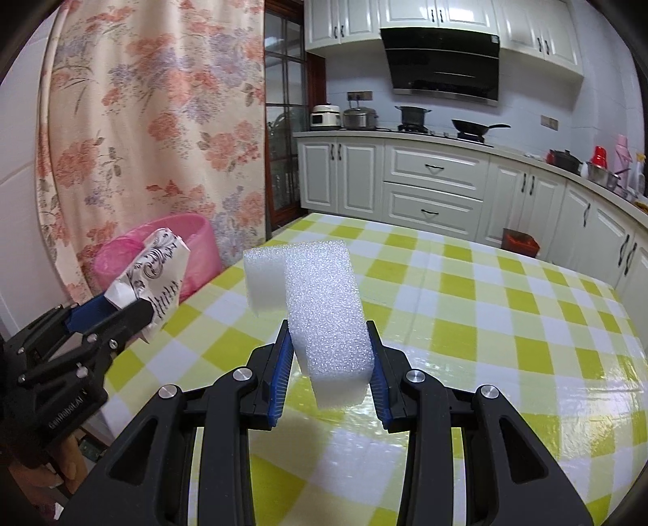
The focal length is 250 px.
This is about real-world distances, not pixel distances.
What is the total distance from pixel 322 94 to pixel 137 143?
7.452ft

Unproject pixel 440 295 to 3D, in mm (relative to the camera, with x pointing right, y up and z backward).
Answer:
(162, -40, -326)

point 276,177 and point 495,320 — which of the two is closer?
point 495,320

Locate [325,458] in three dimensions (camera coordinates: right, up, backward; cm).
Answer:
(0.0, -15.4, -15.8)

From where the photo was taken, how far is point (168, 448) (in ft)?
0.14

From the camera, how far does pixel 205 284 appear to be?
37.8cm

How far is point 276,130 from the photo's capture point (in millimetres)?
1989

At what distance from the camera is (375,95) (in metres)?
1.87

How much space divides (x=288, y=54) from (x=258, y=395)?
8.611 ft

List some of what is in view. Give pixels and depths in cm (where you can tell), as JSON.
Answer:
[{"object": "bin", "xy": [190, 247]}, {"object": "cup", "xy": [158, 275], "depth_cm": 13.7}, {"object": "table", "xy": [486, 308], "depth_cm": 29.4}, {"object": "L-shaped white foam block", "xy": [320, 308], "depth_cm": 11.2}]

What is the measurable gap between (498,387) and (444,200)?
5.285ft

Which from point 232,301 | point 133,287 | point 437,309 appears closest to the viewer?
point 133,287

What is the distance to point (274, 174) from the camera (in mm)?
2083

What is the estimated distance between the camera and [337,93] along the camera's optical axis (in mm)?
2048

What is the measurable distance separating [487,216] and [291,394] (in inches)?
67.55

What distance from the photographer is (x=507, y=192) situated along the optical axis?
1.26 m

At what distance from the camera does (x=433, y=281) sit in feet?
1.17

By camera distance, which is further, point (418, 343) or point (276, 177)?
point (276, 177)
